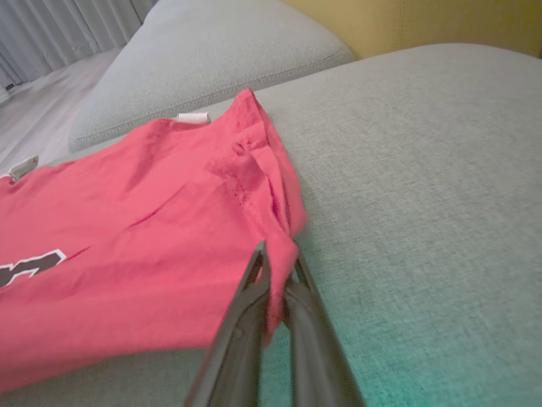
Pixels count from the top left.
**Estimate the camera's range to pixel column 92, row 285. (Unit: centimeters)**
13.5 cm.

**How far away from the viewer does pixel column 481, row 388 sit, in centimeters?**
9.0 cm.

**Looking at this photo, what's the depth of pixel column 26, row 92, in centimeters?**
259.2 cm.

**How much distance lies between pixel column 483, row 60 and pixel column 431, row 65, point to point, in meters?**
0.051 m.

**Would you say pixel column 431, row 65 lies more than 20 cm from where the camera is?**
Yes.

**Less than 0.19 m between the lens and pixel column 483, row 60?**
No.

